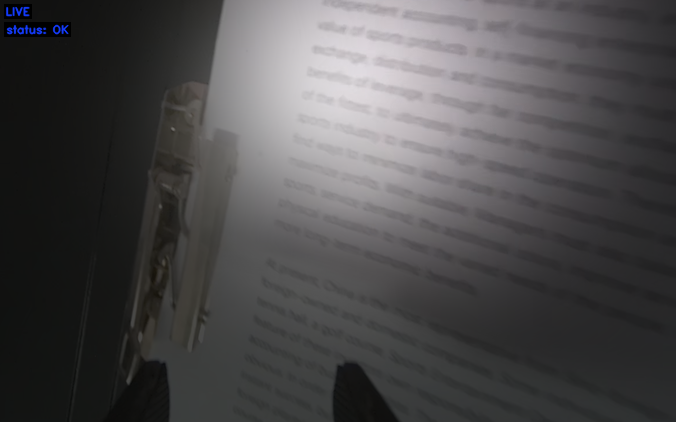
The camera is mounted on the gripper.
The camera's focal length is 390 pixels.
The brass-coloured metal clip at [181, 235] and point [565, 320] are 11.8 cm apart.
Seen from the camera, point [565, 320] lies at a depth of 12.2 cm.
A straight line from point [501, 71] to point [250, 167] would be 7.7 cm long.
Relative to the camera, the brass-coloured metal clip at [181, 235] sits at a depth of 13.6 cm.
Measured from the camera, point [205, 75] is 12.5 cm away.
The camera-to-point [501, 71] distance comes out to 11.3 cm.
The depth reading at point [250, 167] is 12.8 cm.
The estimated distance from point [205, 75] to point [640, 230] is 12.8 cm.
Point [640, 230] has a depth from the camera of 11.6 cm.
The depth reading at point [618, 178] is 11.5 cm.
